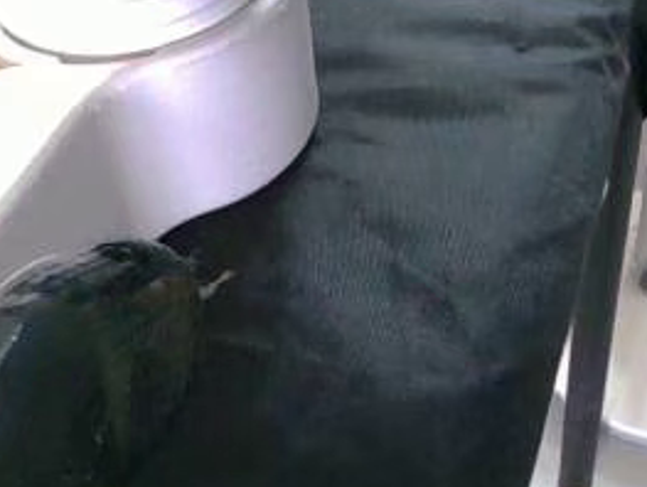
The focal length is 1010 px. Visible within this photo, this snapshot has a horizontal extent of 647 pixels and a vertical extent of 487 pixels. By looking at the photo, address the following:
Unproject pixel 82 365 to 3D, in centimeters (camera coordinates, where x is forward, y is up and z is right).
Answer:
(7.7, -0.9, -1.8)

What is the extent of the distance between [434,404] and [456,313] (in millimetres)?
19

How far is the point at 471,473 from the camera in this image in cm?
14.9

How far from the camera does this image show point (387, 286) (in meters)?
0.18

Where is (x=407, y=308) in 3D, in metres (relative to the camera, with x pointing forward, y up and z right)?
(0.172, -0.011, 0.014)

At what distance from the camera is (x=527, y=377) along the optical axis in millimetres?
161

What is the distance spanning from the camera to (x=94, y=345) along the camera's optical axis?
0.260ft

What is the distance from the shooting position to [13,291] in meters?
0.09

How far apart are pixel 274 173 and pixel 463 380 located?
0.06 metres

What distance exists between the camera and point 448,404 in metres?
0.16

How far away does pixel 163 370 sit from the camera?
0.10m

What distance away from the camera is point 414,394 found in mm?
160

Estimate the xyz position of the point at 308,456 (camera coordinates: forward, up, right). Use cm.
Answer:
(15.5, -3.3, -0.2)

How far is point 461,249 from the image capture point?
0.589 feet
